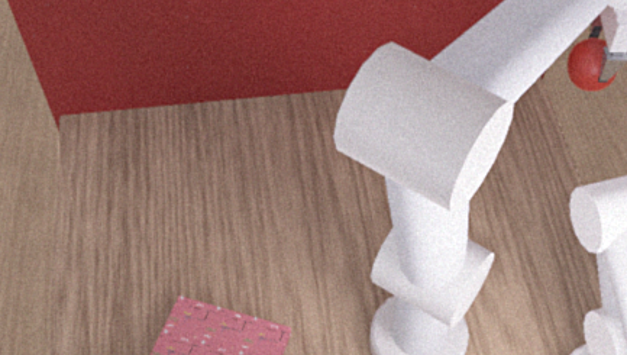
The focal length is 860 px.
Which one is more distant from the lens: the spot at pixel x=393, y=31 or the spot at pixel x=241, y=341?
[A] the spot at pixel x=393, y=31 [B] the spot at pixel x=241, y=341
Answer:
A
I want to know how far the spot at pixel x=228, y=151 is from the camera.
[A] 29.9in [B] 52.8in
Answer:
B
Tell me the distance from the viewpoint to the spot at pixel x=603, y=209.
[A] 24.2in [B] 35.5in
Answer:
B
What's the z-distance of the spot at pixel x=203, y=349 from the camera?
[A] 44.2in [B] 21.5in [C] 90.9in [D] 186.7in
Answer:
A
